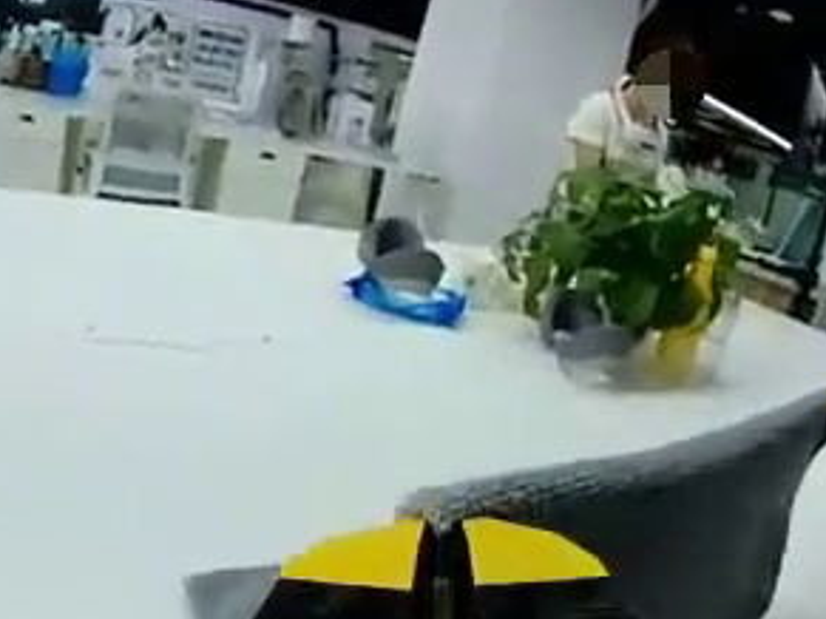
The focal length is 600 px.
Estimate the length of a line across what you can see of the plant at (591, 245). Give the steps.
Real span ≈ 35.7 cm
Edge pixels: (514, 233), (732, 268)
Span in the image = √((732 - 514)² + (268 - 233)²) = 221 px
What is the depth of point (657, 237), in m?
0.82
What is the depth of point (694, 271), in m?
0.85
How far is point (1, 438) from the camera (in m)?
0.32
